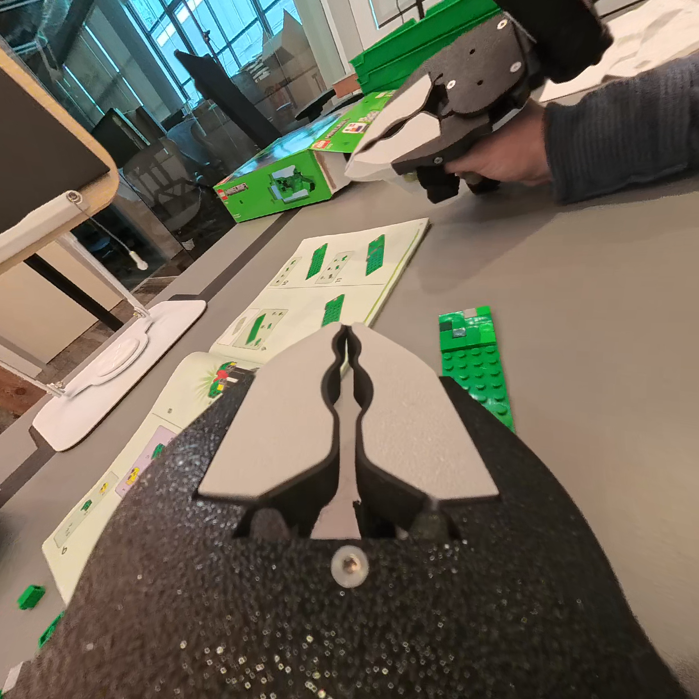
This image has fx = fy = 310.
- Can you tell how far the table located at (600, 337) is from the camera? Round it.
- 7 inches
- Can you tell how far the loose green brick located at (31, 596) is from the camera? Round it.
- 8 inches
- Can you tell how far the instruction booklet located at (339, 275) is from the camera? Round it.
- 13 inches
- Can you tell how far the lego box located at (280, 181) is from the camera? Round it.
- 20 inches
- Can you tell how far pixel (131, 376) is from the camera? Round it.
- 14 inches
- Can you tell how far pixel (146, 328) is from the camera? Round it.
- 17 inches
